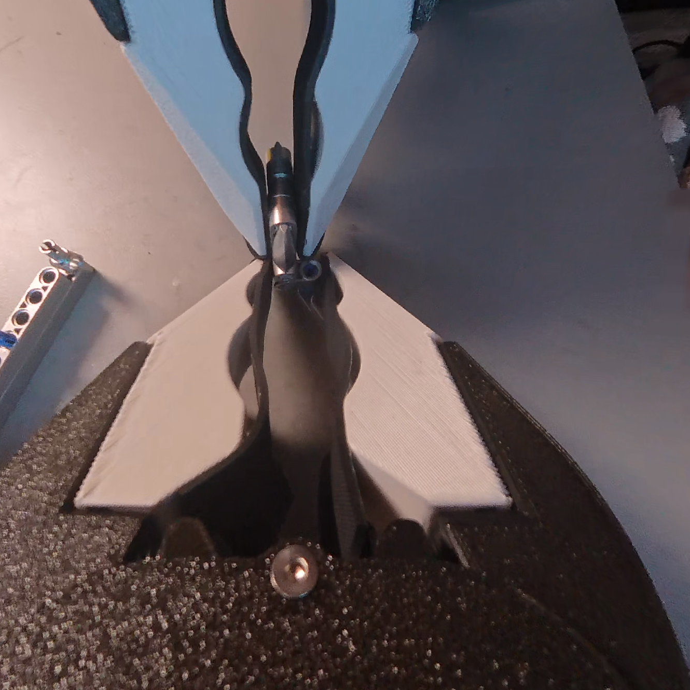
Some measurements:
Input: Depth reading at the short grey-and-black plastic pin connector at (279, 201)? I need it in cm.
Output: I'd estimate 11.3 cm.
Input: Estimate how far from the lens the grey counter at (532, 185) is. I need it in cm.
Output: Around 17.2 cm.
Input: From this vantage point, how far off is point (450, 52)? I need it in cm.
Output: It's 18.3 cm away.
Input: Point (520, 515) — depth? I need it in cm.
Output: The camera is 6.9 cm from point (520, 515).
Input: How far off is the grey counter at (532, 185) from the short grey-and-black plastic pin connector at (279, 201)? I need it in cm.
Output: Around 11.3 cm, point to point.
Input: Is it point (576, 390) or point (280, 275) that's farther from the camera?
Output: I think point (576, 390).
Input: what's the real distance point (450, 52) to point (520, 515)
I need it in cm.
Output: Looks like 19.6 cm.
